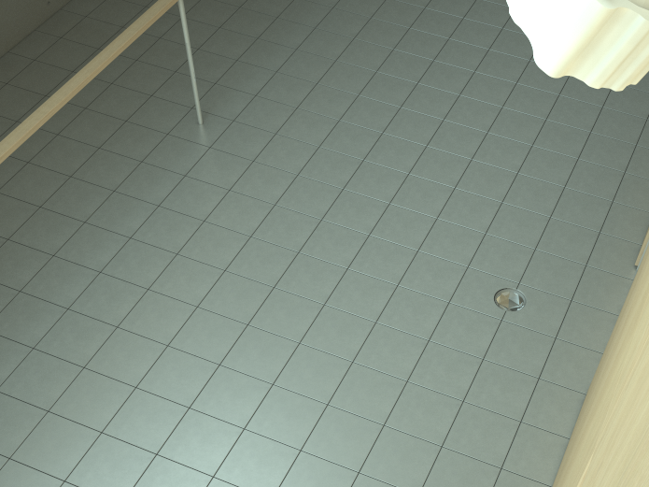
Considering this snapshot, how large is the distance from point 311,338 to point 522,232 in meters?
1.57

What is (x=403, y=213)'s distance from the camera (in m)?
5.27

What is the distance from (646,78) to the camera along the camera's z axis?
6.39 meters

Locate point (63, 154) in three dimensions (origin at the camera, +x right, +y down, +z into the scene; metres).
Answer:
(-1.69, -0.53, 5.72)

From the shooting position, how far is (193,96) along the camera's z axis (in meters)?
6.20

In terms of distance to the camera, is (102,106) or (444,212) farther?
(102,106)

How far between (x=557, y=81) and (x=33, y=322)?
4.07 m

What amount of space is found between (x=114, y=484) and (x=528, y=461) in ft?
6.78

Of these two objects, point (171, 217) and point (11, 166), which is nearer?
point (171, 217)

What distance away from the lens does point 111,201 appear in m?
5.37

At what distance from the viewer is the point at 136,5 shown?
23.3 feet

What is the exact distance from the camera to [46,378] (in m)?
4.30

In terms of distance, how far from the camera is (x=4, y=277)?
488cm

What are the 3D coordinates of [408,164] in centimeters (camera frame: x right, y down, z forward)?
(56, -49, 563)

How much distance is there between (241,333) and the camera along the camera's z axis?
453cm

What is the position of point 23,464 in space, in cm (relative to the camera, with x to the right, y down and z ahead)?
(-150, 106, 389)

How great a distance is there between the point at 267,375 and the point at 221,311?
540 millimetres

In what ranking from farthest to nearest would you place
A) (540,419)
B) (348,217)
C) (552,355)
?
(348,217) → (552,355) → (540,419)

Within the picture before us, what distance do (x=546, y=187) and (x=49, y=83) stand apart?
3.53m

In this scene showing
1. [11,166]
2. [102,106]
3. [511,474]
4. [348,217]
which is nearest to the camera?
[511,474]

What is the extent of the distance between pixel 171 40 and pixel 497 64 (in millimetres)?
2425

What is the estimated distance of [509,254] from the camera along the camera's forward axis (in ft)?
16.4
